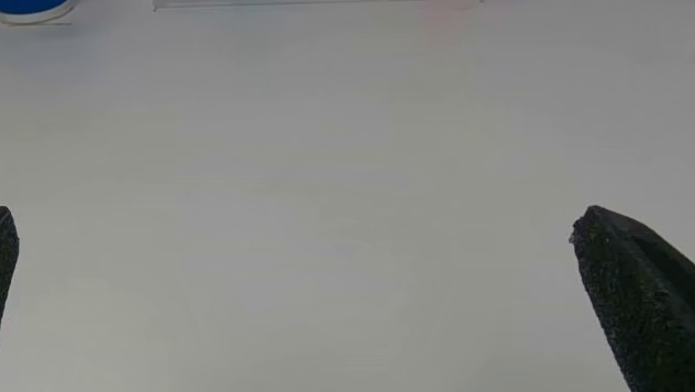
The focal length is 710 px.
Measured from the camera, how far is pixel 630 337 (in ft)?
0.36

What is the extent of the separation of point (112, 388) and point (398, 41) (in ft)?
1.03

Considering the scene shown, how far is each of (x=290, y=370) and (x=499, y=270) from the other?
103mm

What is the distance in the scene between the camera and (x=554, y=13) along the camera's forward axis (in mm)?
525

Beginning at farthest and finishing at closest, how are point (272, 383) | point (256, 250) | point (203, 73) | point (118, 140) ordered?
point (203, 73) > point (118, 140) > point (256, 250) > point (272, 383)

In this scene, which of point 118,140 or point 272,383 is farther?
point 118,140

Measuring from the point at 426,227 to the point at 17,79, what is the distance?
0.910 ft

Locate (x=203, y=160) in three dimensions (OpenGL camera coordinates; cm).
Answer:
(-7.5, 1.9, -36.5)

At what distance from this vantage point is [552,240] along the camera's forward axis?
1.073 feet

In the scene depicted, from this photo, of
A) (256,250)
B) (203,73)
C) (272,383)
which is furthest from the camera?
(203,73)

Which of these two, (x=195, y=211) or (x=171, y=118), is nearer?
(x=195, y=211)

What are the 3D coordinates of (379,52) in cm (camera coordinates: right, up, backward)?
(1.9, 9.2, -47.1)

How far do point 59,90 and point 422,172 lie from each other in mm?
225

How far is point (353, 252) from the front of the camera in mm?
313

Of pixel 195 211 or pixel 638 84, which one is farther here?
pixel 638 84

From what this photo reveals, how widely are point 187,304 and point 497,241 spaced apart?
13.9cm

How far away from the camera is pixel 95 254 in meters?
0.30

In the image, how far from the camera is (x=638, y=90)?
1.443 ft

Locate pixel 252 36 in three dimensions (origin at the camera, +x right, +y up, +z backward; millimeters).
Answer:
(-66, 108, -486)

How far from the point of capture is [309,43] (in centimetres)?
47.8

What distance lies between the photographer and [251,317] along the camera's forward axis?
279 mm

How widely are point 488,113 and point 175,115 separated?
0.18 metres

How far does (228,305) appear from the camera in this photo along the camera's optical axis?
0.932ft
